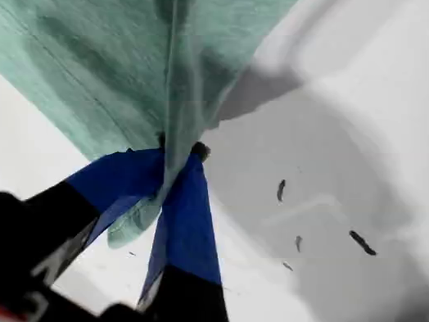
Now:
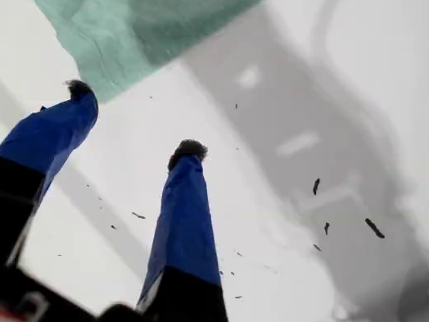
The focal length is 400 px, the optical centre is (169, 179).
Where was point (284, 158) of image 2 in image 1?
[238, 157]
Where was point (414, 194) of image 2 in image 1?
[414, 202]
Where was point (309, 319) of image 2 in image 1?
out of view
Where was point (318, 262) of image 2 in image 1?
[291, 284]
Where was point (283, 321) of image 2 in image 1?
out of view
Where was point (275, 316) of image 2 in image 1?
out of view
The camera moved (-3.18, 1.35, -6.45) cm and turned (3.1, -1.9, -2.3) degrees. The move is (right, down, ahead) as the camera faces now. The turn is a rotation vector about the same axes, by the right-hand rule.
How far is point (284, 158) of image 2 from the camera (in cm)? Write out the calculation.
Same point in image 1: (238, 157)
Lens distortion: small
Without the rotation = (238, 157) rotated by (-3.1, 1.9, 2.3) degrees = (252, 182)
Shift in x = 252 - 284 = -32 px
Pixels from centre = 252 - 169 = 83 px
Depth = (focal length * move right - pixels from centre * move ahead) / shift = (400 * (-3.18) - 83 * (-6.45)) / (-32) = (-1272 - (-535.35)) / (-32) = -736.65 / (-32) = 23.0 cm
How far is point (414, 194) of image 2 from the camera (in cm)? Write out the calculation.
Same point in image 1: (414, 202)
Lens distortion: small
Without the rotation = (414, 202) rotated by (-3.1, 1.9, 2.3) degrees = (432, 235)
Shift in y = 235 - 194 = 41 px
Pixels from centre = 235 - 179 = 56 px
Depth = (focal length * move down - pixels from centre * move ahead) / shift = (400 * 1.35 - 56 * (-6.45)) / 41 = (540 - (-361.2)) / 41 = 901.2 / 41 = 22.0 cm
